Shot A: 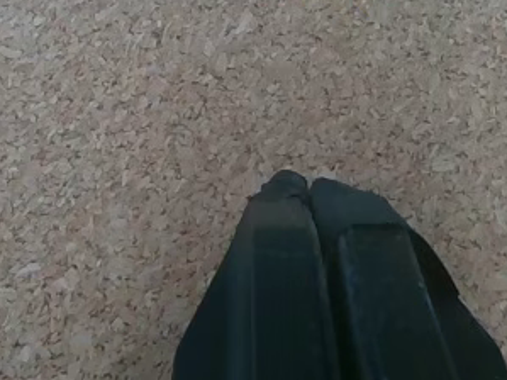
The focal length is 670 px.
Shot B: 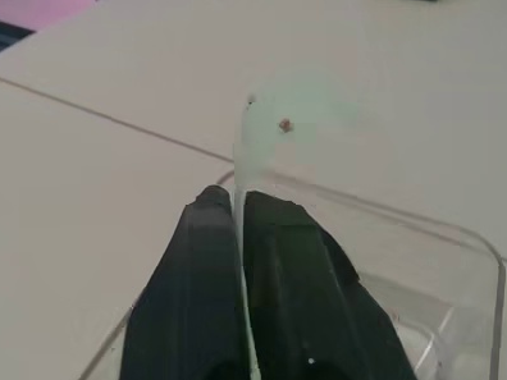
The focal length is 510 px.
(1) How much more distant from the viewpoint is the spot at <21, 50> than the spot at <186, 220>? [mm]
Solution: 306 mm
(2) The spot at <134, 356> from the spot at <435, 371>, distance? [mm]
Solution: 170 mm
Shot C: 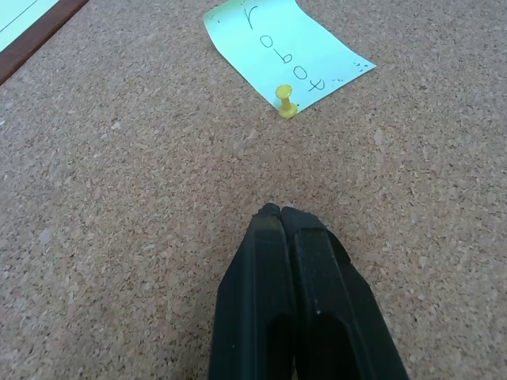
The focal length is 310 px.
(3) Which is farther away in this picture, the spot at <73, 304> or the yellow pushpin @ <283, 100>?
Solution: The yellow pushpin @ <283, 100>
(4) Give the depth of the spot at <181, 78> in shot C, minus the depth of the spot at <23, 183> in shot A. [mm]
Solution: 36 mm
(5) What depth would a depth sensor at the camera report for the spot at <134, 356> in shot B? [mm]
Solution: 62 mm
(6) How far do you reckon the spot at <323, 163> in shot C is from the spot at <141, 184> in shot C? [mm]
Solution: 70 mm
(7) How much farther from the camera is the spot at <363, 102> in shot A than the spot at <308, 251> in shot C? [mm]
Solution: 44 mm
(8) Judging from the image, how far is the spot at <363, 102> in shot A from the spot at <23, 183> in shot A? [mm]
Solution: 60 mm
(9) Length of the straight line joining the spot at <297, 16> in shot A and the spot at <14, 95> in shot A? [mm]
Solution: 55 mm
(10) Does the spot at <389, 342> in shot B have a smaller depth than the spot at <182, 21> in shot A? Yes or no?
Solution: Yes
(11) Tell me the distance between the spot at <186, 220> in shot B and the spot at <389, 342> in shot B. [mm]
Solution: 33 mm
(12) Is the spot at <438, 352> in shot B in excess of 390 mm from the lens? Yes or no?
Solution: No
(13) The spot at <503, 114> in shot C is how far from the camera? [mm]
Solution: 121 mm
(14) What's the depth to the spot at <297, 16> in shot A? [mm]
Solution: 125 mm
